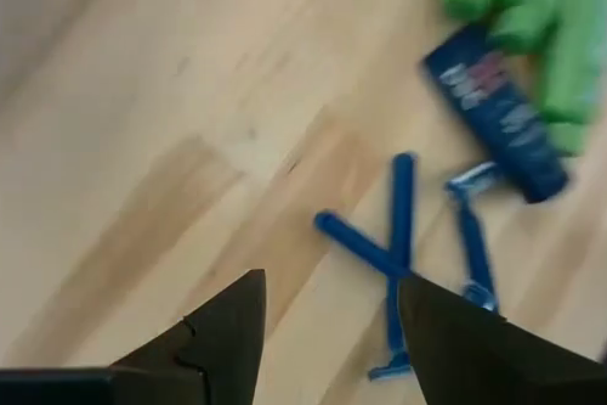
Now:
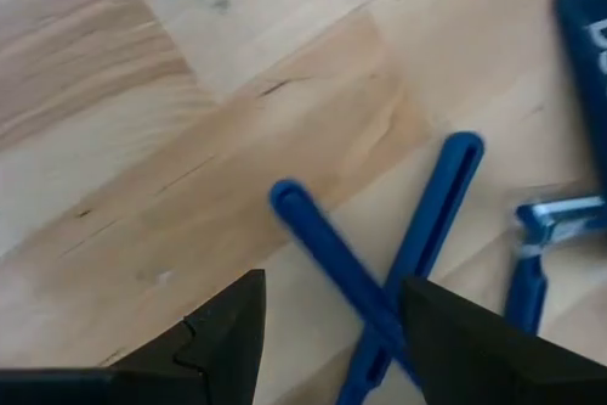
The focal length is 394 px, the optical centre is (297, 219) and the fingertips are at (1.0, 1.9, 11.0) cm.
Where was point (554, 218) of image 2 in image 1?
[466, 182]
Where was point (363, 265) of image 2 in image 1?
[375, 243]
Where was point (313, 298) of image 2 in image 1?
[353, 274]
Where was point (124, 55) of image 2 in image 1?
[212, 180]
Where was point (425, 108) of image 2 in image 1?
[375, 149]
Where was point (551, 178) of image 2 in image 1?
[460, 160]
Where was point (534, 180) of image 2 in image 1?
[450, 164]
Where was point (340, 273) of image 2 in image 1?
[365, 252]
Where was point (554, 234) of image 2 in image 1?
[472, 190]
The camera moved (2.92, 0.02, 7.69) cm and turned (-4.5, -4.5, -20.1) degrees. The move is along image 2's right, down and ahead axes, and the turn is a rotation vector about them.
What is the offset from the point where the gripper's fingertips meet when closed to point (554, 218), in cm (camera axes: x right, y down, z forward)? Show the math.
In image 1: (466, 182)
Lens distortion: small
Corrected for the turn = (466, 182) rotated by (4.5, 4.5, 20.1) degrees = (512, 218)
Disparity in x = 512 - 554 = -42 px
Pixels from centre = 512 - 297 = 215 px
Depth = (focal length · move right - pixels from centre · move ahead) / disparity = (394 · 2.92 - 215 · 7.69) / (-42) = (1150.48 - 1653.35) / (-42) = -502.87 / (-42) = 12.0 cm
Right of the camera = (x - centre x) · depth / focal length = (554 - 297) · 12.0 / 394 = 7.8 cm
Down from the camera = (y - centre y) · depth / focal length = (218 - 219) · 12.0 / 394 = 0.0 cm
Offset = (right, down, depth) - fingertips = (7.8, 0.0, 12.0) - (1.0, 1.9, 11.0) = (6.8, -1.9, 1.0) cm
Between the fingers? no
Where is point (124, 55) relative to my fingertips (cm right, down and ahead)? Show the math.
In image 1: (212, 180)
Lens distortion: small
Corrected for the turn = (212, 180) rotated by (4.5, 4.5, 20.1) degrees = (266, 128)
Disparity in x = 266 - 124 = 142 px
Pixels from centre = 266 - 297 = -31 px
Depth = (focal length · move right - pixels from centre · move ahead) / disparity = (394 · 2.92 - (-31) · 7.69) / 142 = (1150.48 - (-238.39)) / 142 = 1388.87 / 142 = 9.8 cm
Right of the camera = (x - centre x) · depth / focal length = (124 - 297) · 9.8 / 394 = -4.3 cm
Down from the camera = (y - centre y) · depth / focal length = (55 - 219) · 9.8 / 394 = -4.1 cm
Offset = (right, down, depth) - fingertips = (-4.3, -4.1, 9.8) - (1.0, 1.9, 11.0) = (-5.3, -6.0, -1.2) cm
Between the fingers? no
